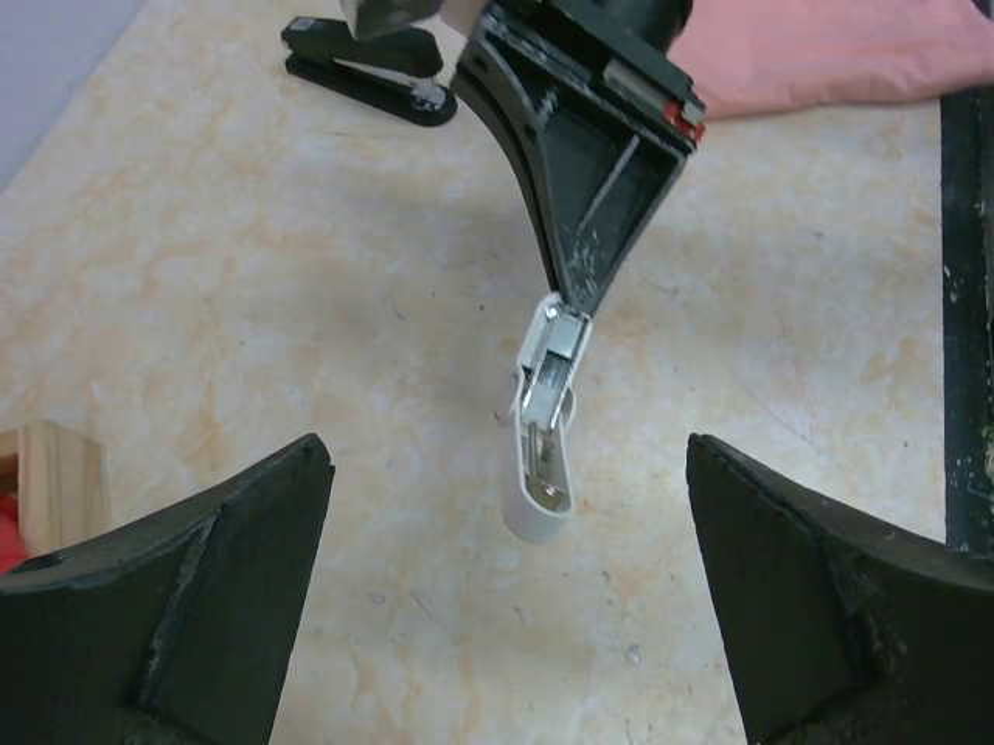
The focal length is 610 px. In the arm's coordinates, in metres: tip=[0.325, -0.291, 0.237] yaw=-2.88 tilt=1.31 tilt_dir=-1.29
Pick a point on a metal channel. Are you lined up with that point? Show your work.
Metal channel: pixel (544, 419)
Going straight down, the gripper lands at: (524, 506)
Error right in the image ~ 0.007 m
Error up in the image ~ 0.042 m
Image right, in the arm's axes = (cos(yaw), sin(yaw)) = (cos(-2.88), sin(-2.88)) = (-0.966, -0.259)
Image up, in the arm's axes = (-sin(yaw), cos(yaw)) = (0.259, -0.966)
Move = error right * image right + error up * image up = 0.007 * (-0.966, -0.259) + 0.042 * (0.259, -0.966) = (0.004, -0.042) m
Goal = tip + move = (0.325, -0.291) + (0.004, -0.042) = (0.329, -0.333) m
Distance to move = sqrt(0.004**2 + (-0.042)**2) = 0.042 m
Lined up (within 0.02 m)? 0.042 >= 0.02, so no
